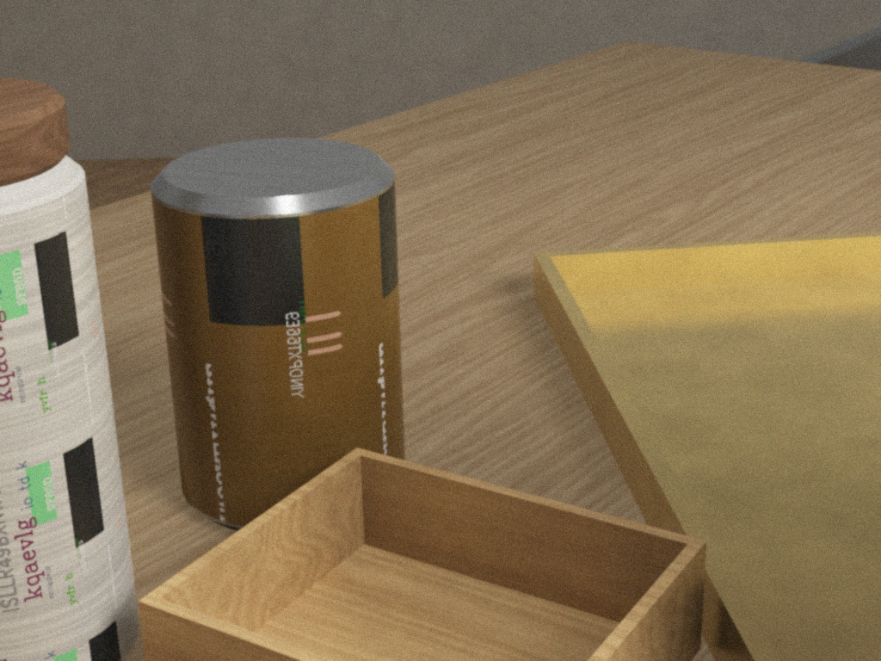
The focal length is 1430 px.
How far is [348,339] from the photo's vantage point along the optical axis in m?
0.425

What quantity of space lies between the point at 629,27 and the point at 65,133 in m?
3.067

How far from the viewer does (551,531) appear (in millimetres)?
396

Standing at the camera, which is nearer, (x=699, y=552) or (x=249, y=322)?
(x=699, y=552)

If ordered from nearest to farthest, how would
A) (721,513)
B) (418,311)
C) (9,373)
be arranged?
(9,373) → (721,513) → (418,311)

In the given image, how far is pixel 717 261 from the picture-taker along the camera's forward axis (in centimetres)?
63.2

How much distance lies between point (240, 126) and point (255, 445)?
300.9 centimetres

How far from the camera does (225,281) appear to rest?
412mm

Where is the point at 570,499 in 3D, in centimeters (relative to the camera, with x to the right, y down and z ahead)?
(4.2, 5.5, 46.4)

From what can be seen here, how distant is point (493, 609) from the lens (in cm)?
40.1

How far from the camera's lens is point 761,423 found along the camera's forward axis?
50.5 cm

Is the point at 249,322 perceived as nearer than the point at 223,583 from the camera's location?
No

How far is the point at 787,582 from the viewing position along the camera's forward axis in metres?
0.410

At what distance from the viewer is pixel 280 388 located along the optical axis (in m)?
0.423

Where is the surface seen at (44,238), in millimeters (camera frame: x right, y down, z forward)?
(-90, -21, 325)

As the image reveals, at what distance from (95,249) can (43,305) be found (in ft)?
1.280

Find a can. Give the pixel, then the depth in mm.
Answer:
(278, 316), 415 mm
